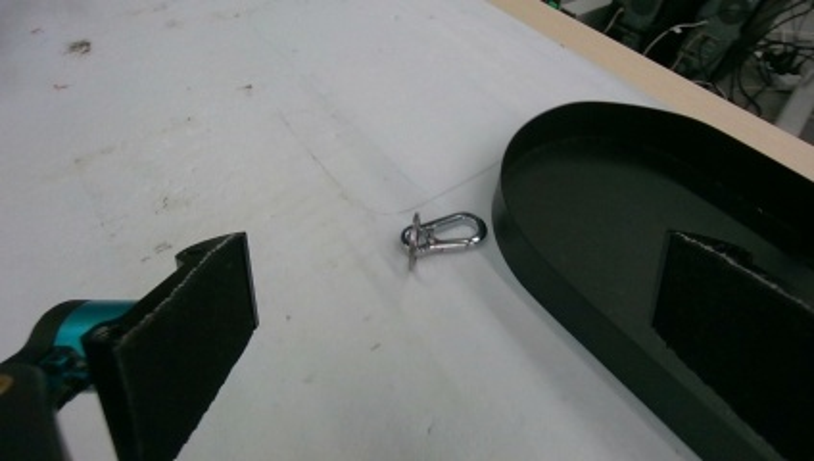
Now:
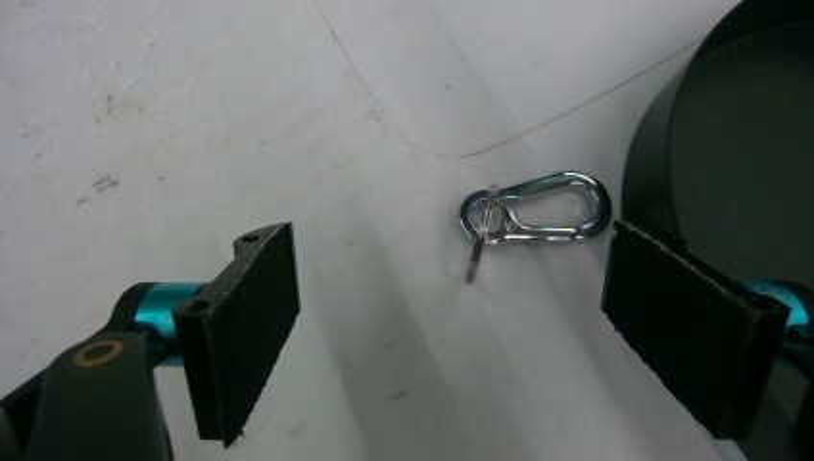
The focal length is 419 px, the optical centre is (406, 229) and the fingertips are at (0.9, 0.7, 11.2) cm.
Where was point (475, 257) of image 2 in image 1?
[412, 261]
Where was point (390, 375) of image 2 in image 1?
[369, 336]
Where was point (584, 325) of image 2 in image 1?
[484, 294]
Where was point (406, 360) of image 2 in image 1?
[377, 325]
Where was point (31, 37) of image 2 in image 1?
[109, 169]
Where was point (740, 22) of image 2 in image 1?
[531, 138]
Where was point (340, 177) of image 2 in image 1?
[325, 230]
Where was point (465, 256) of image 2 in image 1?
[406, 262]
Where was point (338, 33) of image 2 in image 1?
[317, 156]
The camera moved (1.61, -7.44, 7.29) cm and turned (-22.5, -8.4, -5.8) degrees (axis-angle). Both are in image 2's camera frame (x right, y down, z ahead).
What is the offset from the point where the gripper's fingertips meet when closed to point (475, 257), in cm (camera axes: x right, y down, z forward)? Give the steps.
In image 1: (412, 261)
Lens distortion: small
Without the rotation = (412, 261) rotated by (22.5, 8.4, 5.8) degrees = (482, 95)
Disparity in y = 95 - 257 = -162 px
Pixels from centre = 95 - 229 = -134 px
Depth = (focal length · move down - pixels from centre · move ahead) / disparity = (419 · (-7.44) - (-134) · 7.29) / (-162) = (-3117.36 - (-976.86)) / (-162) = -2140.5 / (-162) = 13.2 cm
Right of the camera = (x - centre x) · depth / focal length = (475 - 406) · 13.2 / 419 = 2.2 cm
Down from the camera = (y - centre y) · depth / focal length = (257 - 229) · 13.2 / 419 = 0.9 cm
From the fingertips = (right, down, depth) - fingertips = (2.2, 0.9, 13.2) - (0.9, 0.7, 11.2) = (1.3, 0.2, 2.0) cm
Between the fingers? no
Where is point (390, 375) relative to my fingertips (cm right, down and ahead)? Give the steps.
In image 1: (369, 336)
Lens distortion: small
Without the rotation = (369, 336) rotated by (22.5, 8.4, 5.8) degrees = (429, 168)
Disparity in y = 168 - 375 = -207 px
Pixels from centre = 168 - 229 = -61 px
Depth = (focal length · move down - pixels from centre · move ahead) / disparity = (419 · (-7.44) - (-61) · 7.29) / (-207) = (-3117.36 - (-444.69)) / (-207) = -2672.67 / (-207) = 12.9 cm
Right of the camera = (x - centre x) · depth / focal length = (390 - 406) · 12.9 / 419 = -0.5 cm
Down from the camera = (y - centre y) · depth / focal length = (375 - 229) · 12.9 / 419 = 4.5 cm
From the fingertips = (right, down, depth) - fingertips = (-0.5, 4.5, 12.9) - (0.9, 0.7, 11.2) = (-1.4, 3.8, 1.7) cm
Between the fingers? no
